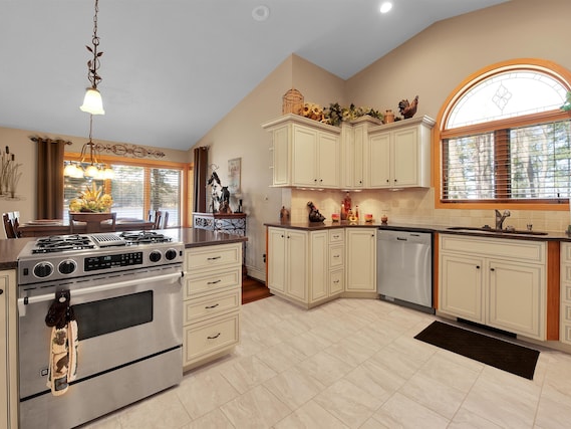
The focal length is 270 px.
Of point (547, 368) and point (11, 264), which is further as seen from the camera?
point (547, 368)

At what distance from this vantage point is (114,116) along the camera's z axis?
4.67m

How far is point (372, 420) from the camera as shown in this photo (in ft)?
5.08

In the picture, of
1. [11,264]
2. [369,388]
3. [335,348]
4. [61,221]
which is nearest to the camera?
[11,264]

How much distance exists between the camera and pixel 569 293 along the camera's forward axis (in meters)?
2.27

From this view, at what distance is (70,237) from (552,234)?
395 cm

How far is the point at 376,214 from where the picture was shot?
4.08 m

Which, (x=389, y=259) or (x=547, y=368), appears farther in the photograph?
(x=389, y=259)

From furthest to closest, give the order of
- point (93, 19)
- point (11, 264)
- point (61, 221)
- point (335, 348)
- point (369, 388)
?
point (61, 221) → point (93, 19) → point (335, 348) → point (369, 388) → point (11, 264)

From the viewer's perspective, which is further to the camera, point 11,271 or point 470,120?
point 470,120

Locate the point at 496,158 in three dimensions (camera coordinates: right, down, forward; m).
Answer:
(2.41, -0.65, 3.18)

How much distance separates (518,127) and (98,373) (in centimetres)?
430

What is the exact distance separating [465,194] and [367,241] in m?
1.31

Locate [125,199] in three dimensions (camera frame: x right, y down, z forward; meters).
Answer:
(-3.50, -0.33, 5.78)

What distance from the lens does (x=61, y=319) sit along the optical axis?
126cm

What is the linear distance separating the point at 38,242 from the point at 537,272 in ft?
12.3

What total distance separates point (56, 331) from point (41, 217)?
15.3 ft

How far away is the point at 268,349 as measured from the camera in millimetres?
2270

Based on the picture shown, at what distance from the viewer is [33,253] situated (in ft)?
4.28

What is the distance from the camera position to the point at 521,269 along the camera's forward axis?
2.44m

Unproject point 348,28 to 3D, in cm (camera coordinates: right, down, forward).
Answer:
(82, -242, 355)

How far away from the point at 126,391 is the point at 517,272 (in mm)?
3159

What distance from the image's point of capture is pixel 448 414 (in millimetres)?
1611
